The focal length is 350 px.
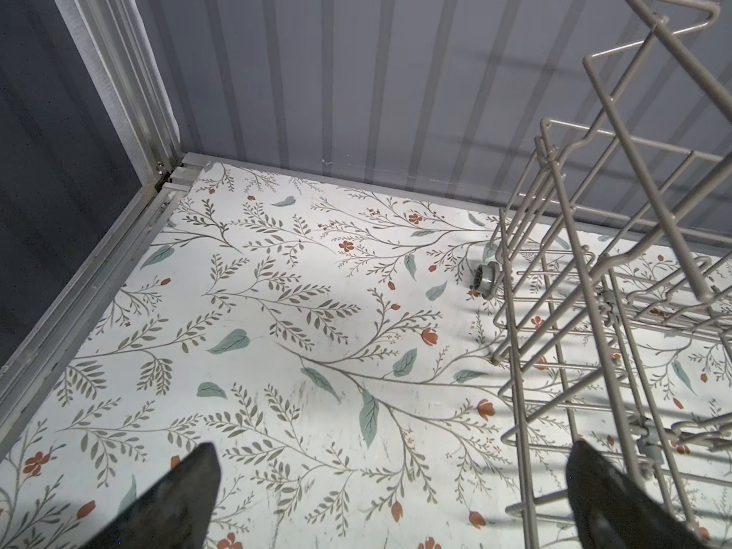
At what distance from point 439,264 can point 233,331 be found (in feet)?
0.70

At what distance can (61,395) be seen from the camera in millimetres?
276

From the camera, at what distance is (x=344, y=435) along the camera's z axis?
0.27 metres

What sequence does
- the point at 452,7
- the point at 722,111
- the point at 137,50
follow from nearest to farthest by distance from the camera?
the point at 722,111
the point at 452,7
the point at 137,50

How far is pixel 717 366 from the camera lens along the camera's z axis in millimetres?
330

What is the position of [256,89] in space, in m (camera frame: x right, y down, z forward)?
(-0.123, -0.198, 0.403)

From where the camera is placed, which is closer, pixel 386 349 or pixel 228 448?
pixel 228 448

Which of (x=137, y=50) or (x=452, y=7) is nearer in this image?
(x=452, y=7)

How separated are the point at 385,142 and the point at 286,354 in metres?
0.27

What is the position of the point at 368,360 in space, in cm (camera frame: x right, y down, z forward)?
(0.4, 7.0, 30.8)

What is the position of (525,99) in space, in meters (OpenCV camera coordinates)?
(0.176, -0.178, 0.362)

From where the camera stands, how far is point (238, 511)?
9.54 inches

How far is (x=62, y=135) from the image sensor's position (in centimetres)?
34.9

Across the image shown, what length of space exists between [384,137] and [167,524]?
1.331ft

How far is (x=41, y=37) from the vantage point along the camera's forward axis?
31.2 cm

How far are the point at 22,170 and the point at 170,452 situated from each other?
10.18 inches

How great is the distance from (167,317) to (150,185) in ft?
0.70

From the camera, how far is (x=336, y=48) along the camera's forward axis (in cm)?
35.6

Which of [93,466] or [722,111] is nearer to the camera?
[722,111]

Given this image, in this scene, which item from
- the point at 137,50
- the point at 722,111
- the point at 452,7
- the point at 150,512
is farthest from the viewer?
the point at 137,50

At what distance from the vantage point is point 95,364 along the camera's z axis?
290 mm

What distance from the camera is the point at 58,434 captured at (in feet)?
0.86

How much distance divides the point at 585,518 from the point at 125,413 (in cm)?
29.7
